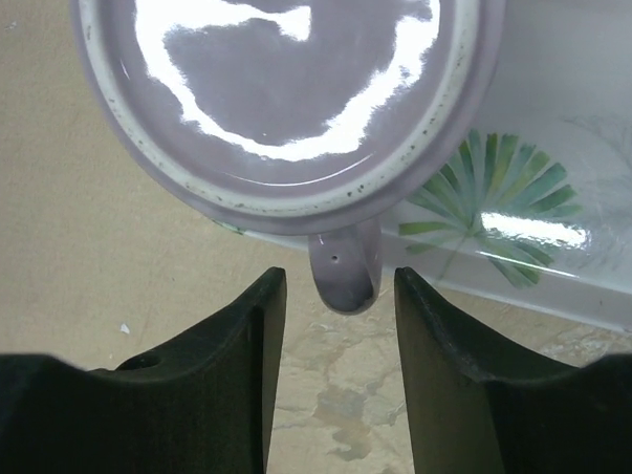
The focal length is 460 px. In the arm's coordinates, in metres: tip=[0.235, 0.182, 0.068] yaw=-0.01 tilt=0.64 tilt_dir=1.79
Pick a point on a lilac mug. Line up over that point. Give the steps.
Lilac mug: pixel (288, 83)
Going straight down, the gripper lands at: (340, 276)
Offset right in the image ≈ -0.005 m
Offset up in the image ≈ 0.059 m
Image right, in the arm's axes = (cos(yaw), sin(yaw)) = (cos(-0.01), sin(-0.01)) = (1.000, -0.010)
Image up, in the arm's axes = (-sin(yaw), cos(yaw)) = (0.010, 1.000)
Move = offset right · image right + offset up · image up = -0.005 · (1.000, -0.010) + 0.059 · (0.010, 1.000) = (-0.004, 0.059) m
Target = tip + move = (0.235, 0.182) + (-0.004, 0.059) = (0.231, 0.241) m
Length of the move = √((-0.004)² + 0.059²) = 0.059 m
Already lined up (within 0.02 m)? 0.059 ≥ 0.02, so no
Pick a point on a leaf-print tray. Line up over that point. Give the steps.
Leaf-print tray: pixel (593, 217)
Going straight down, the gripper lands at: (340, 276)
Offset right in the image ≈ 0.095 m
Offset up in the image ≈ 0.010 m
Image right, in the arm's axes = (cos(yaw), sin(yaw)) = (cos(-0.01), sin(-0.01)) = (1.000, -0.010)
Image up, in the arm's axes = (-sin(yaw), cos(yaw)) = (0.010, 1.000)
Move = offset right · image right + offset up · image up = 0.095 · (1.000, -0.010) + 0.010 · (0.010, 1.000) = (0.095, 0.009) m
Target = tip + move = (0.235, 0.182) + (0.095, 0.009) = (0.330, 0.191) m
Length of the move = √(0.095² + 0.009²) = 0.095 m
Already lined up (within 0.02 m)? 0.095 ≥ 0.02, so no
